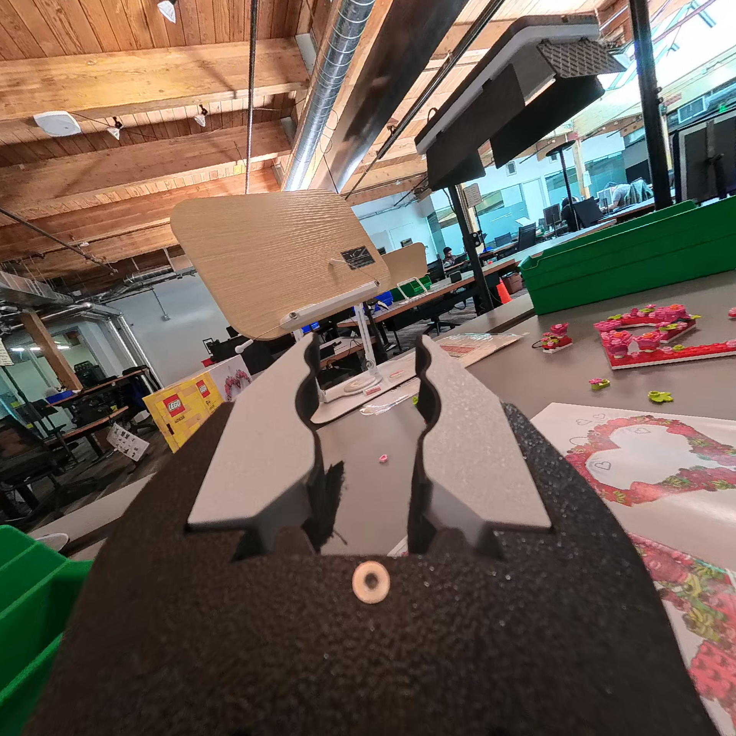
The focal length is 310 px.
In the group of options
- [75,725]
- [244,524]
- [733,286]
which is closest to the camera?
[75,725]

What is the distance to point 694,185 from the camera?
1337 millimetres

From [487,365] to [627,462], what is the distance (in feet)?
0.885

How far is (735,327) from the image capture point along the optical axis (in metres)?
0.307

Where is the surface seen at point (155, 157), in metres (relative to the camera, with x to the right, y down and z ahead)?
(-2.530, -2.512, 3.682)

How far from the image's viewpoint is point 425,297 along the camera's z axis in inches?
76.11

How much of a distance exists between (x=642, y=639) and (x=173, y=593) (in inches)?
2.94

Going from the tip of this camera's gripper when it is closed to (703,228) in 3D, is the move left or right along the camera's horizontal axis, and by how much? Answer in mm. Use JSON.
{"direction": "right", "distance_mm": 479}

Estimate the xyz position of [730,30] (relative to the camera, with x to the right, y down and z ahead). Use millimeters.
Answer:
(4763, -4436, 4058)

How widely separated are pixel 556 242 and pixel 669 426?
290.0cm

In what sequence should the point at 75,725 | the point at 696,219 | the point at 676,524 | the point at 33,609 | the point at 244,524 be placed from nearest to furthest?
1. the point at 75,725
2. the point at 244,524
3. the point at 676,524
4. the point at 33,609
5. the point at 696,219

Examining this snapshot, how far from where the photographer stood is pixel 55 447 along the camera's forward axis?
3.286 meters

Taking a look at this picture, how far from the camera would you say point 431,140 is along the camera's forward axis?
629 mm

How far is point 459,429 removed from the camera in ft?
0.275

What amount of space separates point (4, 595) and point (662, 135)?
1.965 meters

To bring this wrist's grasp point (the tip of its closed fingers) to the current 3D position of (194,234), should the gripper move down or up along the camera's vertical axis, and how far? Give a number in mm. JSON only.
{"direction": "up", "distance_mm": 173}

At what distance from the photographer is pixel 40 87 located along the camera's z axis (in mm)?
2381

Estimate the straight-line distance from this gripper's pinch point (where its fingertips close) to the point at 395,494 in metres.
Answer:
0.162

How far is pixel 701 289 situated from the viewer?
0.427 meters

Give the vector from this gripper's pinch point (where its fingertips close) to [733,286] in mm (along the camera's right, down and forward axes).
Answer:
(470, -90, 245)

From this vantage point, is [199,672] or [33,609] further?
[33,609]

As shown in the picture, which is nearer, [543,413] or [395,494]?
[395,494]

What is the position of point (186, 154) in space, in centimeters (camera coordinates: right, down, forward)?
(-223.1, -262.2, 379.6)

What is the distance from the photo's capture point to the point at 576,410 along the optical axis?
0.901 feet

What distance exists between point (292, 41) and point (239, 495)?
14.607 ft

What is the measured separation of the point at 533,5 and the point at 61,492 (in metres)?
7.924

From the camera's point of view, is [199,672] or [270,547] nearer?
[199,672]
